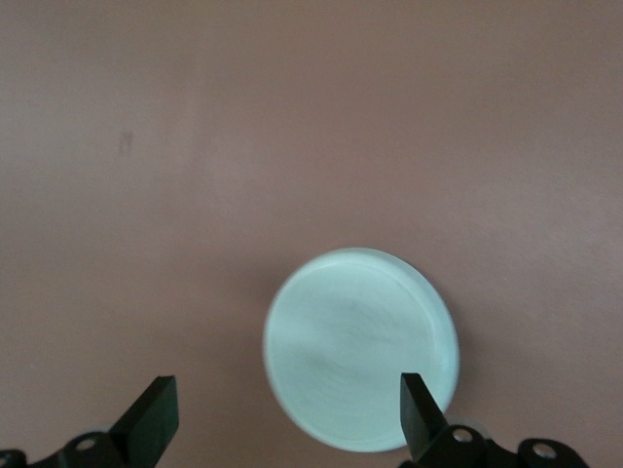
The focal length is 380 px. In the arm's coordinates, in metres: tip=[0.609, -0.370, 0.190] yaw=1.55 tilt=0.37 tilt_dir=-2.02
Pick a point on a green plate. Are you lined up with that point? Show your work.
Green plate: at (360, 348)
Going straight down, the gripper lands at: (371, 318)
Gap right in the image ≈ -0.011 m
Gap up in the image ≈ -0.027 m
Image right, in the arm's axes = (cos(yaw), sin(yaw)) = (cos(1.55), sin(1.55)) = (0.021, 1.000)
Image up, in the arm's axes = (-sin(yaw), cos(yaw)) = (-1.000, 0.021)
Move = gap right × image right + gap up × image up = -0.011 × (0.021, 1.000) + (-0.027) × (-1.000, 0.021) = (0.027, -0.012) m
Goal = tip + move = (0.609, -0.370) + (0.027, -0.012) = (0.636, -0.382) m
Length of the move = √(0.027² + (-0.012)²) = 0.030 m
Lined up (within 0.02 m)? 0.030 ≥ 0.02, so no
